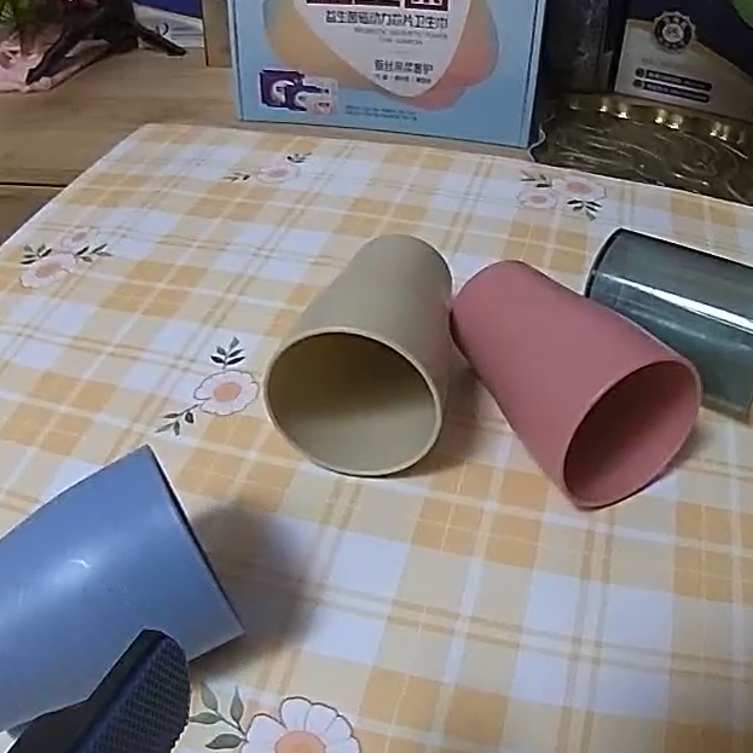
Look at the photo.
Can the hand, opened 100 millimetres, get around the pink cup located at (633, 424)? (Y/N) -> Y
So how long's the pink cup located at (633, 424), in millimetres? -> 121 millimetres
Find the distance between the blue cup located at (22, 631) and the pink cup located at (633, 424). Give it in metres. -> 0.257 metres
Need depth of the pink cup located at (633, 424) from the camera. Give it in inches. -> 12.9 inches
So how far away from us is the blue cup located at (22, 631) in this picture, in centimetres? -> 18.8 centimetres
